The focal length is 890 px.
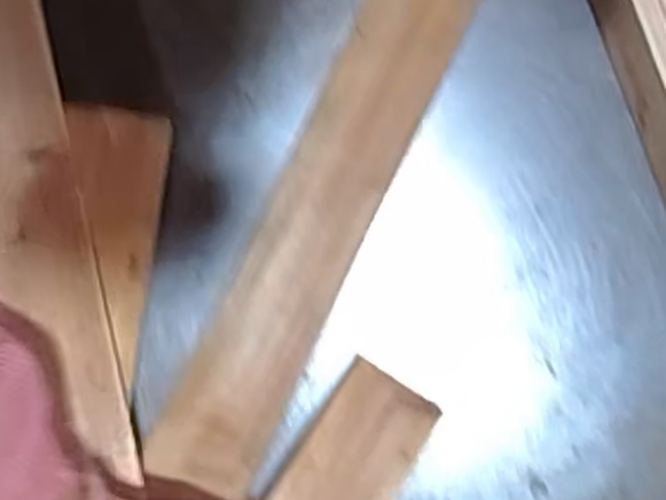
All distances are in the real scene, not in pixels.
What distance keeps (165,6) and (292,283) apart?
0.608ft

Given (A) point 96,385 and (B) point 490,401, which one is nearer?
(A) point 96,385

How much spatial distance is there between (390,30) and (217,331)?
19.8 centimetres

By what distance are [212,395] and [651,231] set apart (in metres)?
0.271

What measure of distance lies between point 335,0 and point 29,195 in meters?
0.212

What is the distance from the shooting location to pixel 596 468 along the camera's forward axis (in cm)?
52.1

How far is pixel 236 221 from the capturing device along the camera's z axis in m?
0.527

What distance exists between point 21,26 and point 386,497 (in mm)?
323

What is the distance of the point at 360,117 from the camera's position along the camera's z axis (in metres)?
0.500

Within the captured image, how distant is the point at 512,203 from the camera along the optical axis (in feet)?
1.745

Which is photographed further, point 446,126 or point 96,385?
point 446,126

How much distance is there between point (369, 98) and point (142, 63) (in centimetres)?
13.9

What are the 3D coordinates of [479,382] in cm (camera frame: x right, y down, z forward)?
(8.5, 7.5, 52.4)

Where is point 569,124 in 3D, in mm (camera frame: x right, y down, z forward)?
(142, -76, 529)

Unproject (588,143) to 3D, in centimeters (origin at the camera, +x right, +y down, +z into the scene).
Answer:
(15.4, -6.4, 53.0)

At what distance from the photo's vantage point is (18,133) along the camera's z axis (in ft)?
1.530

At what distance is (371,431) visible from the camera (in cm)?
50.4

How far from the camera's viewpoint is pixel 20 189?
18.19 inches

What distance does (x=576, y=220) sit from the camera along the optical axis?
0.528 metres

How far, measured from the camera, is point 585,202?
528 mm
